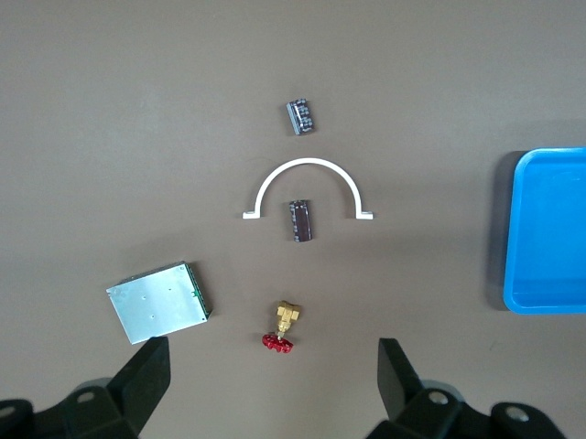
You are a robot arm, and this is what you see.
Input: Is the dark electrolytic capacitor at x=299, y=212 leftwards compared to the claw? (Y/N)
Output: N
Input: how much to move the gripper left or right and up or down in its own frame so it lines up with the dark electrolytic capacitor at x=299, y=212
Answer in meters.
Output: right by 0.015 m; up by 0.046 m
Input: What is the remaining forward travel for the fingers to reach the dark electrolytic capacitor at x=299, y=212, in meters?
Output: 0.378 m
